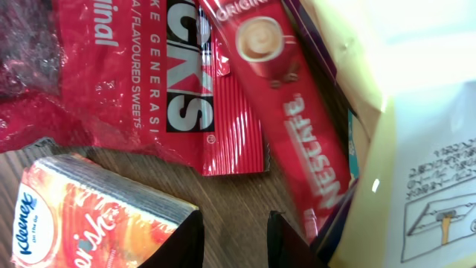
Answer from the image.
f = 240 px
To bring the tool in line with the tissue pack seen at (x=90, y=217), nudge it left.
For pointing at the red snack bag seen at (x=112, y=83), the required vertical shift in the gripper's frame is up.
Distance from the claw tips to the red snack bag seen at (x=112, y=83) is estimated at 69 mm.
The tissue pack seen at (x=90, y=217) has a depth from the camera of 100 mm.
